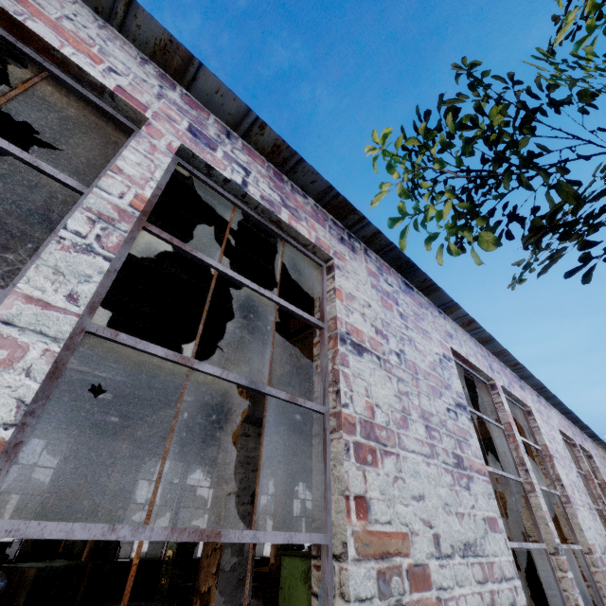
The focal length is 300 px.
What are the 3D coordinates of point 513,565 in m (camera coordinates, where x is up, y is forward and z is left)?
(-2.63, 3.03, -2.11)

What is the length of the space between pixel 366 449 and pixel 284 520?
11353 millimetres

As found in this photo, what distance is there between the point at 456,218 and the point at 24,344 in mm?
2860

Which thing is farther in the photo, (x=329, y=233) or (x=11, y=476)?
(x=11, y=476)

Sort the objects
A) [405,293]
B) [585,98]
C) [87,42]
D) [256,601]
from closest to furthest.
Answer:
[87,42], [585,98], [405,293], [256,601]

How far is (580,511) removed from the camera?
18.6 ft

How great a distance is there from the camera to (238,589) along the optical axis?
3.95 metres

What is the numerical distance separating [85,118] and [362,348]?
3.19 meters

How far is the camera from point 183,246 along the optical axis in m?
2.05

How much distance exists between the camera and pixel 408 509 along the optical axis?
7.51ft

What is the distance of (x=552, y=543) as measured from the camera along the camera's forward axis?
162 inches

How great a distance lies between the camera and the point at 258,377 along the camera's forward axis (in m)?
5.42

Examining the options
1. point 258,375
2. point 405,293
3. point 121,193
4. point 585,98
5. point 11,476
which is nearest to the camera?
point 121,193

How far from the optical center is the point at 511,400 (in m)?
6.20

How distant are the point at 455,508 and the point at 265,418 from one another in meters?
3.19

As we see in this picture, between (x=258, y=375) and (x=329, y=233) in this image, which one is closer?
(x=329, y=233)

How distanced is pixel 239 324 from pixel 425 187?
3.50 metres

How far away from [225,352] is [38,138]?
13.2 ft

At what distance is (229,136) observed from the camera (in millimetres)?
2830

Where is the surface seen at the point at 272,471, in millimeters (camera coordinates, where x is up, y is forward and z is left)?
(-7094, 12789, 1299)

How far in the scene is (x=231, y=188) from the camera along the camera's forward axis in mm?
2609

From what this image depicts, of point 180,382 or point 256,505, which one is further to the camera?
point 180,382

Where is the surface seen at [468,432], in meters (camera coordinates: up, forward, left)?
(-1.57, 3.68, -2.01)
